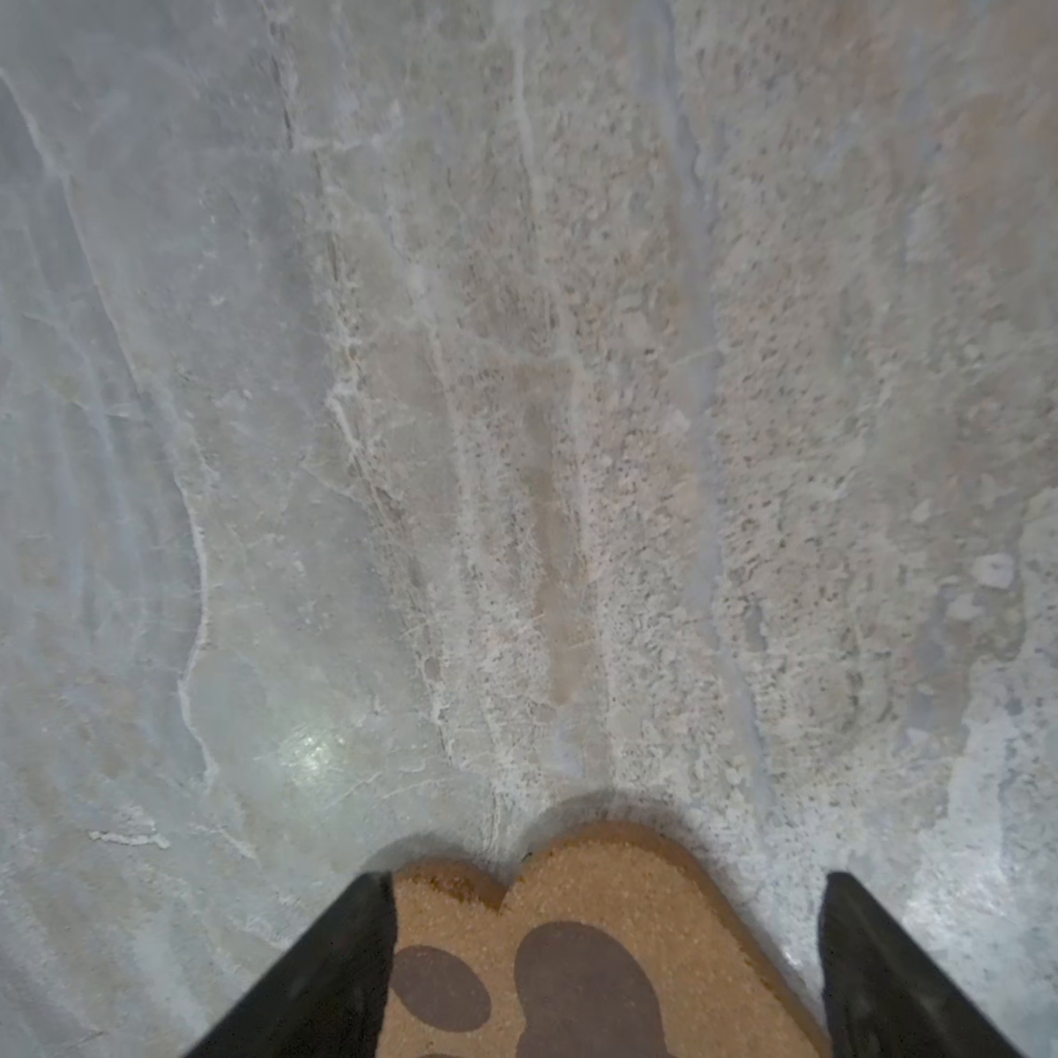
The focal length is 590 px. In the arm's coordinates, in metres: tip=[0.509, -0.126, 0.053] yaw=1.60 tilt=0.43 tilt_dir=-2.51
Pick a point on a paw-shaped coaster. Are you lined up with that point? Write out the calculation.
Paw-shaped coaster: at (607, 960)
Spot straight below the gripper: (621, 813)
Gap right in the picture ≈ -0.002 m
Gap up in the picture ≈ -0.029 m
Picture right, in the arm's axes = (cos(yaw), sin(yaw)) = (cos(1.60), sin(1.60)) = (-0.029, 1.000)
Picture up, in the arm's axes = (-sin(yaw), cos(yaw)) = (-1.000, -0.029)
Move = gap right × picture right + gap up × picture up = -0.002 × (-0.029, 1.000) + (-0.029) × (-1.000, -0.029) = (0.029, -0.001) m
Goal = tip + move = (0.509, -0.126) + (0.029, -0.001) = (0.538, -0.127) m
Distance to move = √(0.029² + (-0.001)²) = 0.029 m
Lined up (within 0.02 m)? 0.029 ≥ 0.02, so no
